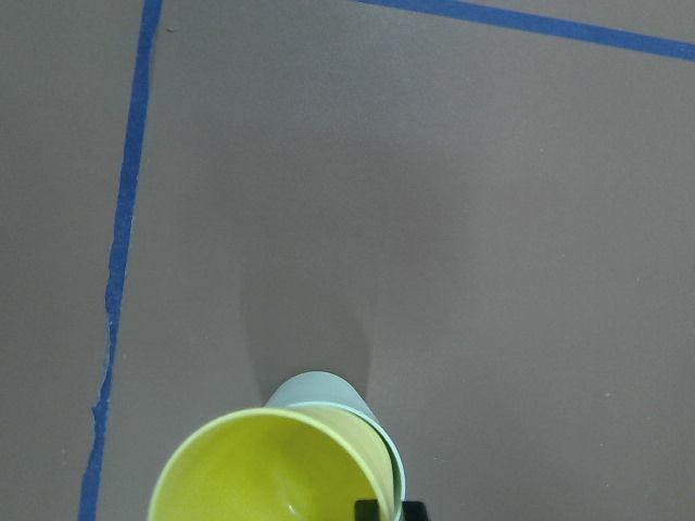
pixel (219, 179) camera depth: 11.3 in
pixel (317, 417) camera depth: 7.1 in
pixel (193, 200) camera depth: 11.3 in
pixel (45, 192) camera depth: 11.0 in
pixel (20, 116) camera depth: 10.9 in
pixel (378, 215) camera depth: 11.6 in
